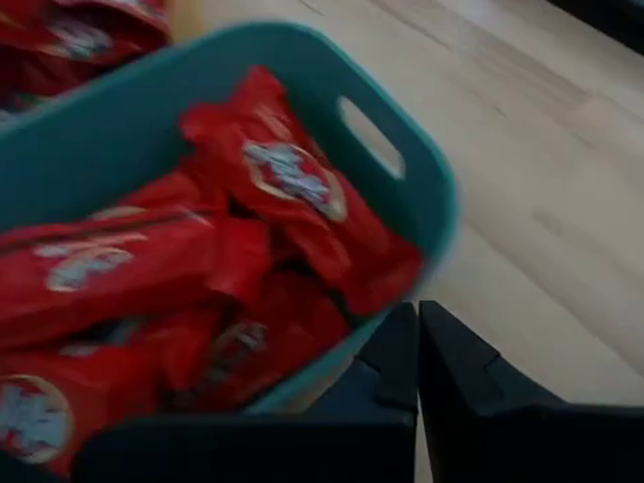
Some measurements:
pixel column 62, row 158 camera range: 14.1 cm
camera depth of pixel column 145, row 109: 14.5 cm
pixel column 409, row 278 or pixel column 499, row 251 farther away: Pixel column 499, row 251
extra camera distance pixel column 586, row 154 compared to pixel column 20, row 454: 6.4 cm
